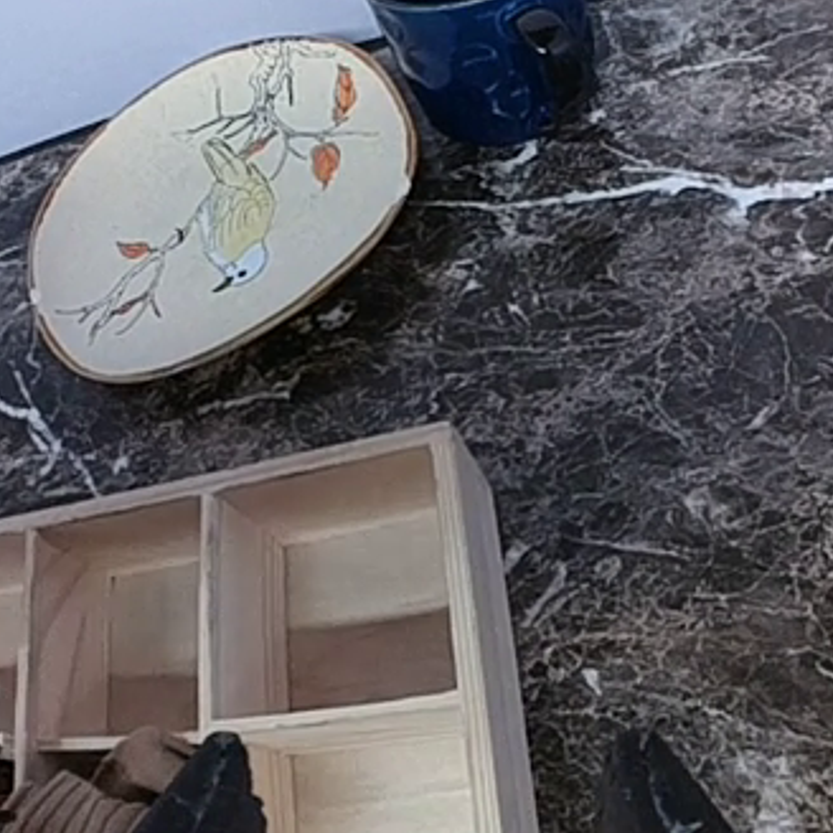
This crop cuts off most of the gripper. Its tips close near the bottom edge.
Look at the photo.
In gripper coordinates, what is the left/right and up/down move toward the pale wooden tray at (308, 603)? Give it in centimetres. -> In the gripper's own frame, pointing the fingers straight at the pale wooden tray at (308, 603) calls for a shift of 4.0 centimetres left and 10.8 centimetres down.
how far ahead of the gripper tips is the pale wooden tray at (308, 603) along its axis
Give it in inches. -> The remaining forward travel before the fingers are even with the pale wooden tray at (308, 603) is 6.5 inches.
